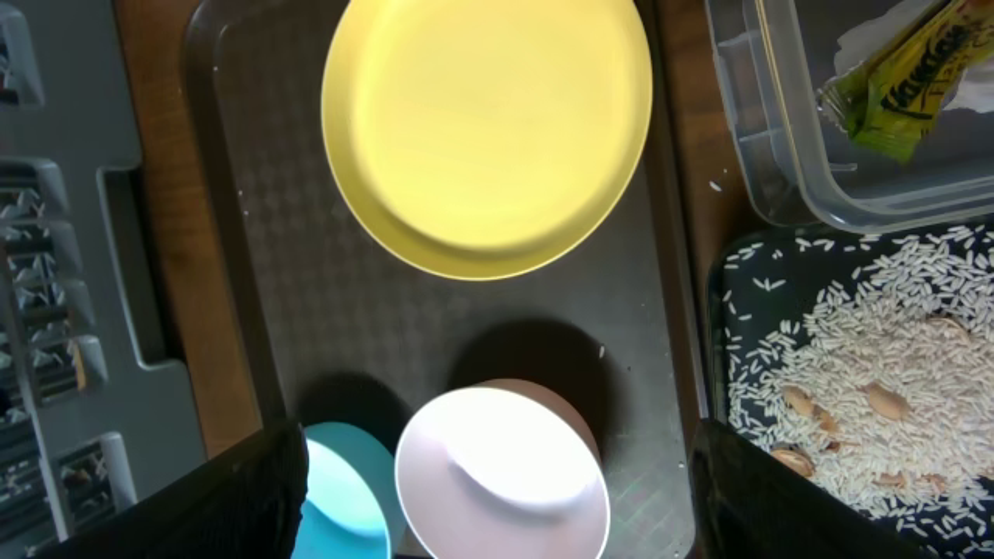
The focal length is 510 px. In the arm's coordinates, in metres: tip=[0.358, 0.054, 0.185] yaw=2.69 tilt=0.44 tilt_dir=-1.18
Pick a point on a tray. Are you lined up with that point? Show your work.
Tray: at (353, 320)
Spot straight below the gripper: (610, 295)
Gap right in the image ≈ -0.165 m
Gap up in the image ≈ -0.028 m
Image right, in the arm's axes = (cos(yaw), sin(yaw)) = (cos(2.69), sin(2.69)) = (-0.900, 0.436)
Image up, in the arm's axes = (-sin(yaw), cos(yaw)) = (-0.436, -0.900)
Move = gap right × image right + gap up × image up = -0.165 × (-0.900, 0.436) + (-0.028) × (-0.436, -0.900) = (0.161, -0.047) m
Goal = tip + move = (0.358, 0.054) + (0.161, -0.047) = (0.519, 0.007) m
Distance to move = √(0.161² + (-0.047)²) = 0.168 m
Lined up (within 0.02 m)? 0.168 ≥ 0.02, so no
